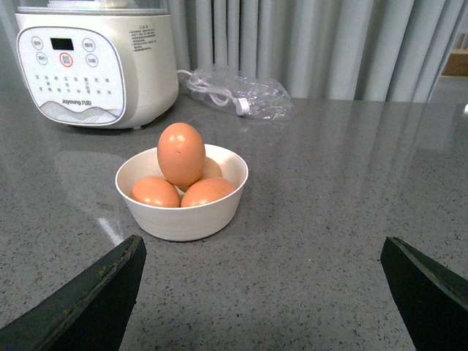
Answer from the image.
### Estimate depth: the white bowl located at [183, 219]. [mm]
226 mm

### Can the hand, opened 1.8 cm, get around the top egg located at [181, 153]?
no

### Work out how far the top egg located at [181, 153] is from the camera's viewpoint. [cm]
24.3 cm

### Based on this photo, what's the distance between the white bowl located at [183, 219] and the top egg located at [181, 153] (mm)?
56 mm

